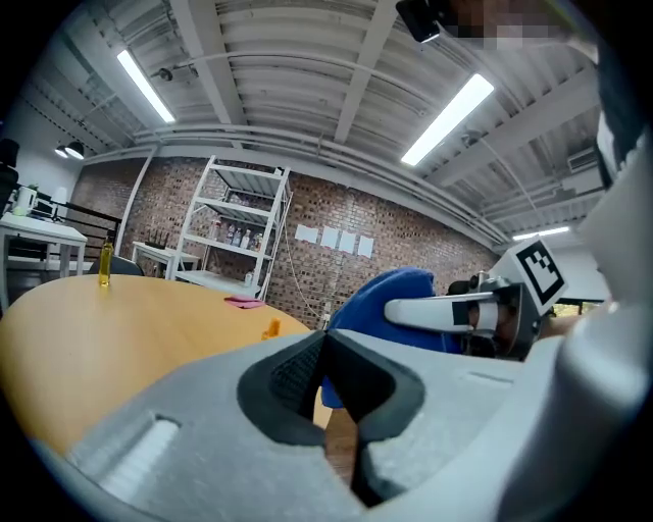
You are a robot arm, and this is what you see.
In this picture, how far from the camera is the spot at [405, 259] (feet)? A rough figure will do. Write numbers in words.
Answer:
eight feet
is the spot at [221, 148] behind the blue cloth at [392, 294] depth-wise
Answer:
yep
Is distance camera to the spot at [270, 243] smaller than 4 feet?
Answer:
nope
Tell me how far into the scene the spot at [433, 178] sits, measured from the camera. Give it in feet. A rough figure will do. Write numbers in words.
Answer:
seven feet
More than 4 feet between the camera and the spot at [285, 277]?
Answer:
yep
